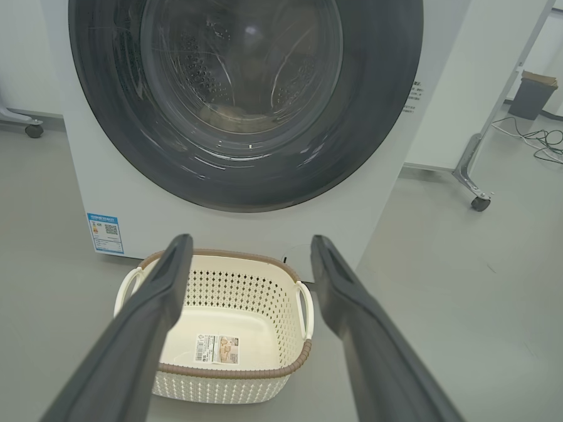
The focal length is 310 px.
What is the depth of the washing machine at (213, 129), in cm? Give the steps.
Physical size ≈ 59.0 cm
Opposite edges: (66, 129), (417, 129)
Apparent size = 417 - 66 = 351 px
Distance = focal length * physical size / apparent size = 310 * 59.0 / 351 = 52.1 cm
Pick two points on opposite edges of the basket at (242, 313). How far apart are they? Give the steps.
Physical size ≈ 24.2 cm
Opposite edges: (224, 403), (254, 255)
Apparent size = sqrt((254 - 224)^2 + (403 - 255)^2) = 151 px
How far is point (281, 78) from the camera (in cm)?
48.8
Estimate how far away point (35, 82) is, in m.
1.207
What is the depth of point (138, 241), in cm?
67.1
